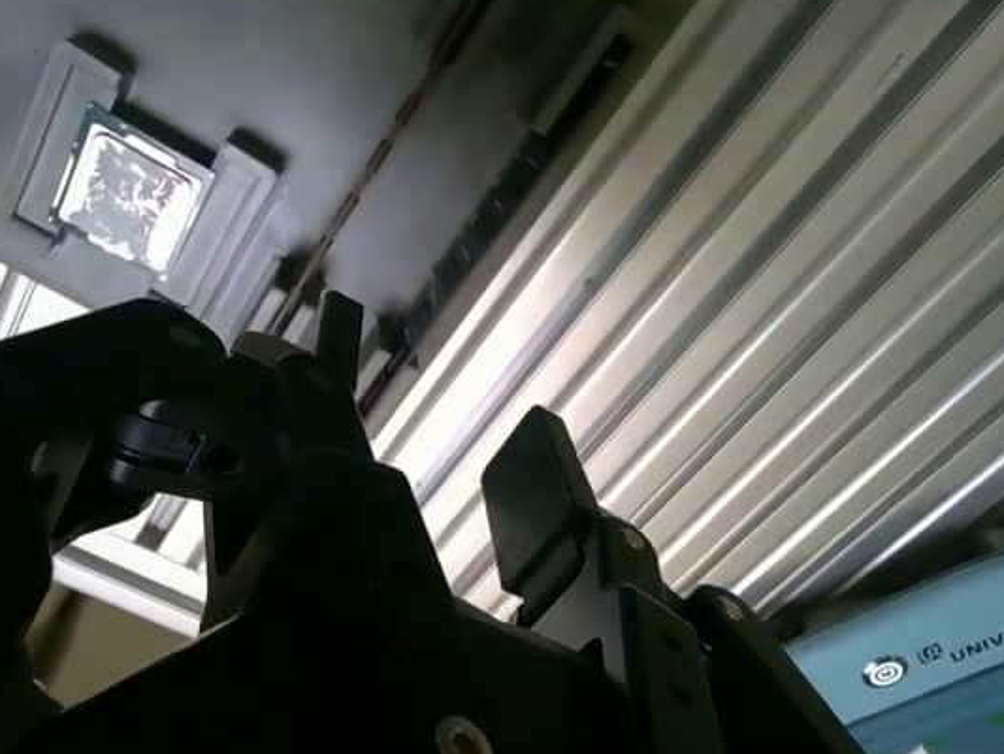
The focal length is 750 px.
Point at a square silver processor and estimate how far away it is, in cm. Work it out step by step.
Position in the image: (132, 195)
Opposite edges: (69, 162), (191, 223)
Apparent size = sqrt((191 - 69)^2 + (223 - 162)^2) = 136 px
Real size ≈ 3.6 cm
Distance from the camera = focal length * real size / apparent size = 750 * 3.6 / 136 = 19.9 cm
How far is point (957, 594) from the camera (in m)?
0.277
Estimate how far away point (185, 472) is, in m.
0.100
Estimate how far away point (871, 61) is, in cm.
21.4
